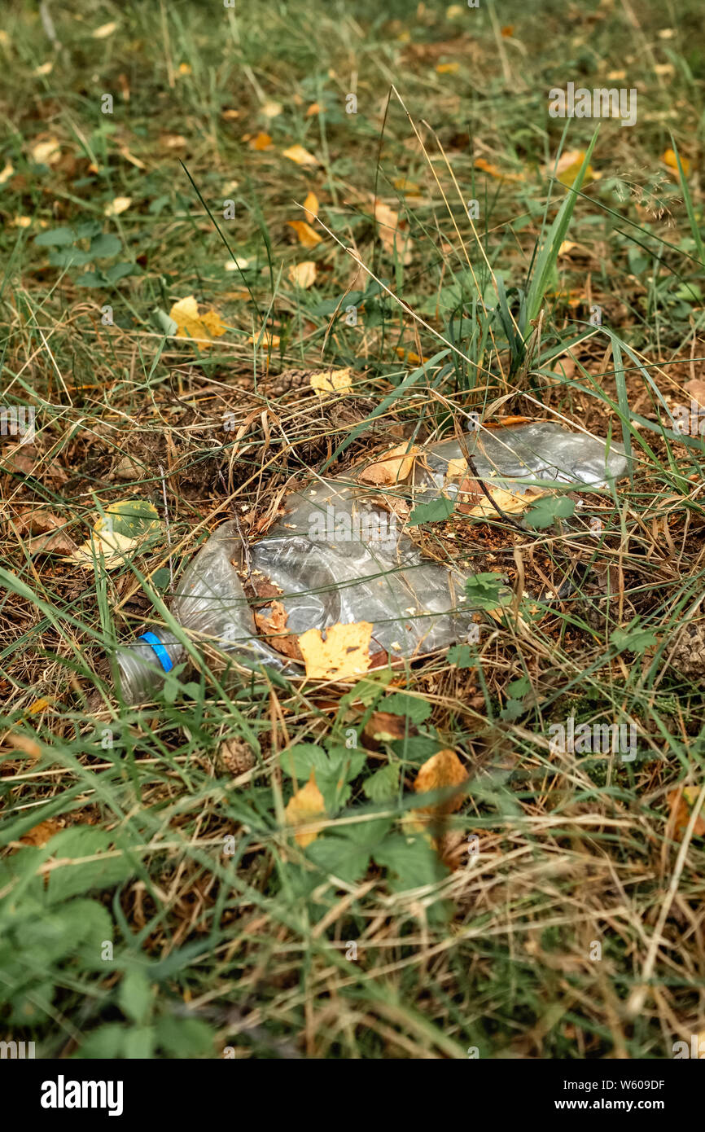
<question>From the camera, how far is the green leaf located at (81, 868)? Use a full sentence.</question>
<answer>From the lens, the green leaf located at (81, 868) is about 406 millimetres away.</answer>
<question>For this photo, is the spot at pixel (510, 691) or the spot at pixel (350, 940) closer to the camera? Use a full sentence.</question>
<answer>For the spot at pixel (510, 691) versus the spot at pixel (350, 940), closer to the camera is the spot at pixel (350, 940).</answer>
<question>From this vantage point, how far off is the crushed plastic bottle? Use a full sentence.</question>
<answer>The crushed plastic bottle appears at a camera distance of 531 millimetres.</answer>
